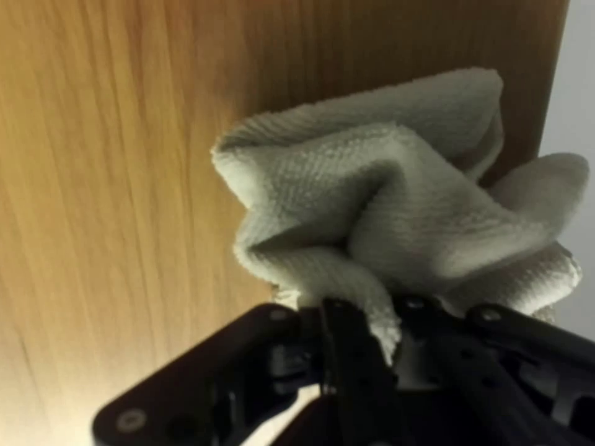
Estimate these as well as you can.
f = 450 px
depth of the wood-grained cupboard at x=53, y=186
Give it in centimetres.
about 16 cm
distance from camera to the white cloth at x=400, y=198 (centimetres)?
about 13 cm
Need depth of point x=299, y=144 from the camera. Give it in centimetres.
about 14 cm
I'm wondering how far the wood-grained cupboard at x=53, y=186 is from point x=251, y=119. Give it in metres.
about 0.08 m
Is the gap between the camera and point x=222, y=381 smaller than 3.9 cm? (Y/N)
N
